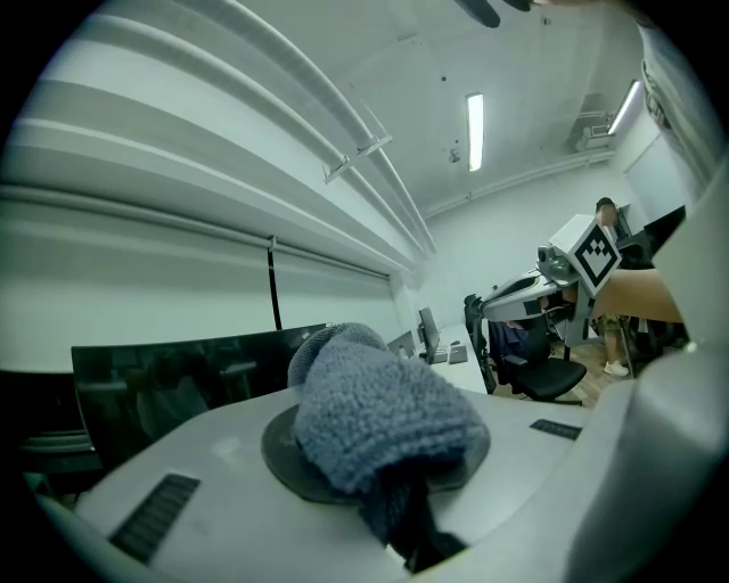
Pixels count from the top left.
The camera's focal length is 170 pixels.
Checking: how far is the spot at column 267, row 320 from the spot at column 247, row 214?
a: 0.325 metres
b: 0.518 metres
b
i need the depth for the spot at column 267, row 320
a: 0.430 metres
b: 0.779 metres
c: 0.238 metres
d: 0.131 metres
b
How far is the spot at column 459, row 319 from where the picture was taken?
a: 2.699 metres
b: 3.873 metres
a
